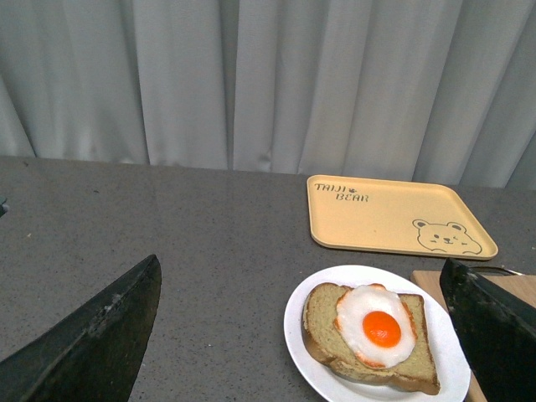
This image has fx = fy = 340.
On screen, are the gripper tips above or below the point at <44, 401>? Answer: Above
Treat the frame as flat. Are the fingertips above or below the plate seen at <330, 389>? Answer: Above
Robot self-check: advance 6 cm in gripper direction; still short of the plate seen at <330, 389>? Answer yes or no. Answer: Yes
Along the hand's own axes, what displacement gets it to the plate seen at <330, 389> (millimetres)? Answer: 52 to the right, 253 down and 113 forward
